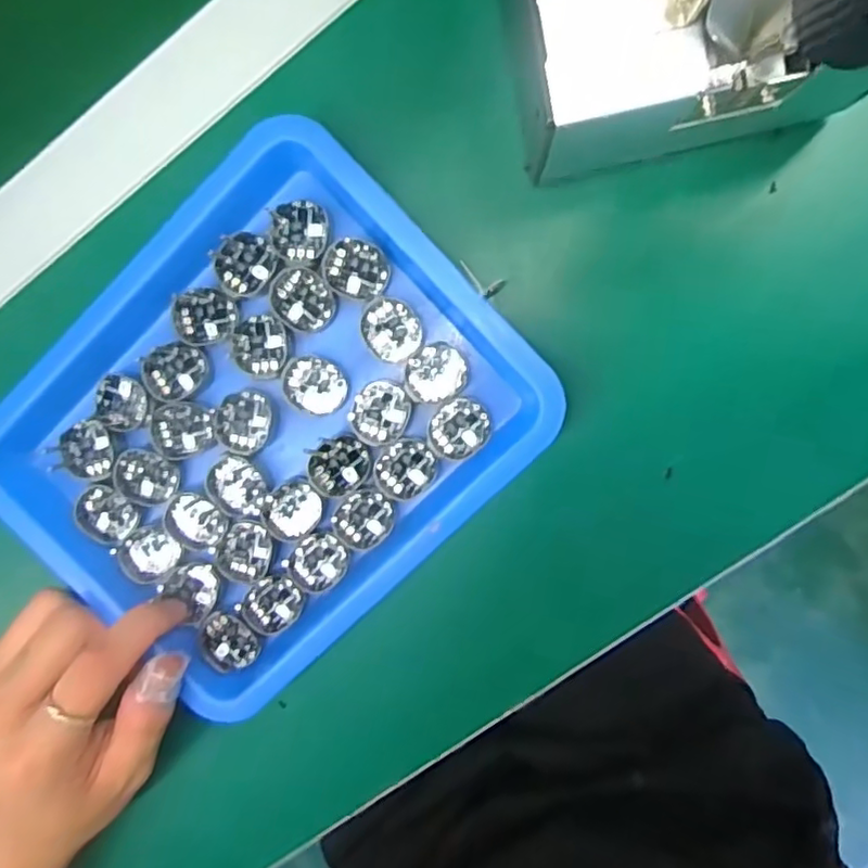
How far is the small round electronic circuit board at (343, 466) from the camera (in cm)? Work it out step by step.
Endpoints: (307, 465), (372, 465)
Physical size ≈ 2.9 cm
Size in pixels = 372 - 307 = 65 px
Focal length ≈ 680 px
Distance = focal length * physical size / size in pixels = 680 * 2.9 / 65 = 30.3 cm
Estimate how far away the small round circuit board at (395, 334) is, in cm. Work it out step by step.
Endpoints: (391, 297), (391, 364)
Physical size ≈ 2.9 cm
Size in pixels = 364 - 297 = 67 px
Distance = focal length * physical size / size in pixels = 680 * 2.9 / 67 = 29.4 cm
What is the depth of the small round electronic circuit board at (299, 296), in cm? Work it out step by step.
Endpoints: (269, 300), (337, 300)
Physical size ≈ 2.9 cm
Size in pixels = 337 - 269 = 68 px
Distance = focal length * physical size / size in pixels = 680 * 2.9 / 68 = 29.0 cm
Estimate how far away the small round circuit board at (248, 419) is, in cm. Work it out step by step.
Endpoints: (248, 389), (248, 457)
Physical size ≈ 3.0 cm
Size in pixels = 457 - 389 = 68 px
Distance = focal length * physical size / size in pixels = 680 * 3.0 / 68 = 30.0 cm
